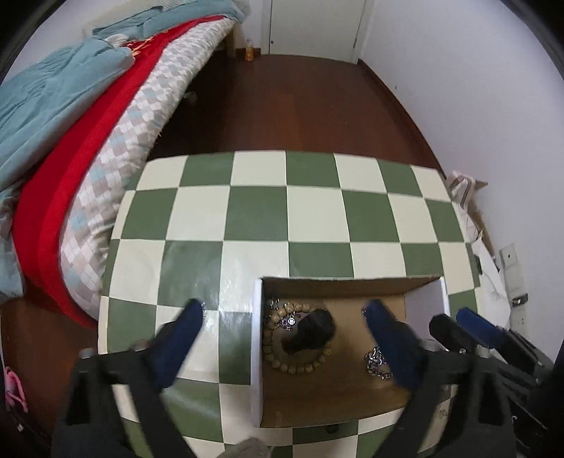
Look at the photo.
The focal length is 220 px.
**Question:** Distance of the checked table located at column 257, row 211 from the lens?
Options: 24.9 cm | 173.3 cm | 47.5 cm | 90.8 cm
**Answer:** 24.9 cm

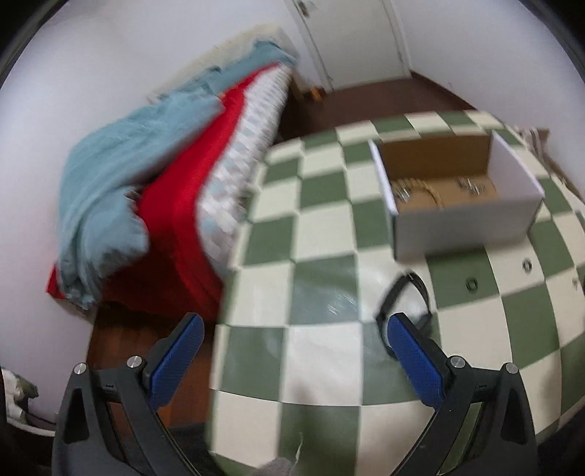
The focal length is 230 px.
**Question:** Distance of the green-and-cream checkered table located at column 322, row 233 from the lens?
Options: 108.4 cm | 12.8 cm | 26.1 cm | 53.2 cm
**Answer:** 26.1 cm

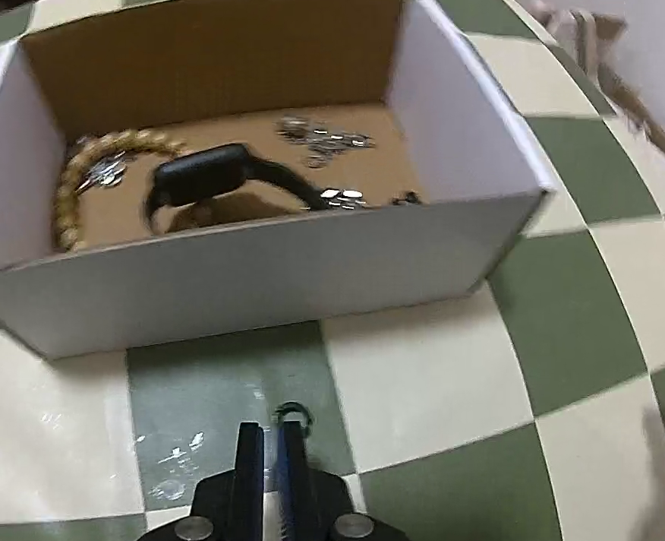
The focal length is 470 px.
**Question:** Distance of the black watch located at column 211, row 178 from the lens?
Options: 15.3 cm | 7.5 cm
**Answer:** 15.3 cm

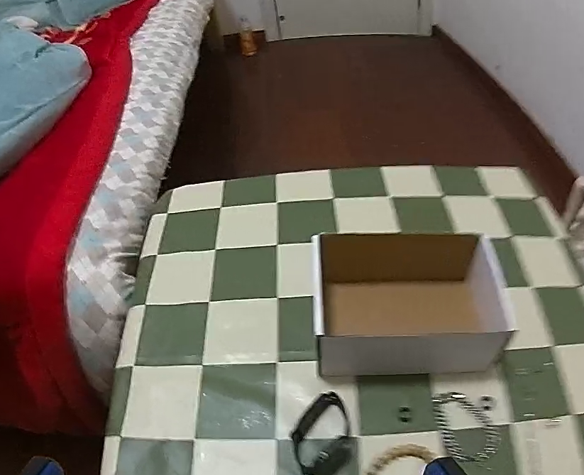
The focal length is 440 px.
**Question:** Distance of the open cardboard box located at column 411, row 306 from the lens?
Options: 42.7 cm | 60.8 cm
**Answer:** 42.7 cm

